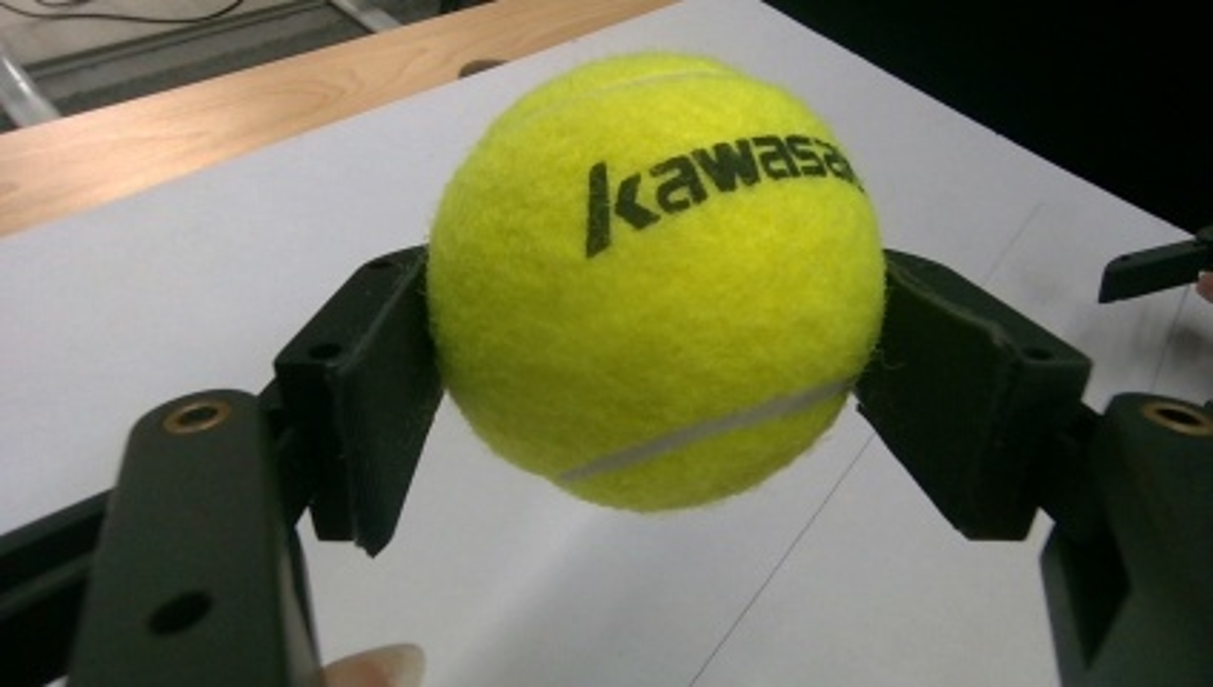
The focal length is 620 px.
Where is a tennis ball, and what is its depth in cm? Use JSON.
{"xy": [653, 281], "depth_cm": 7.4}
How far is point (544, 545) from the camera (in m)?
0.208
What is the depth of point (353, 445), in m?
0.077
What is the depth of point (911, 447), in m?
0.095
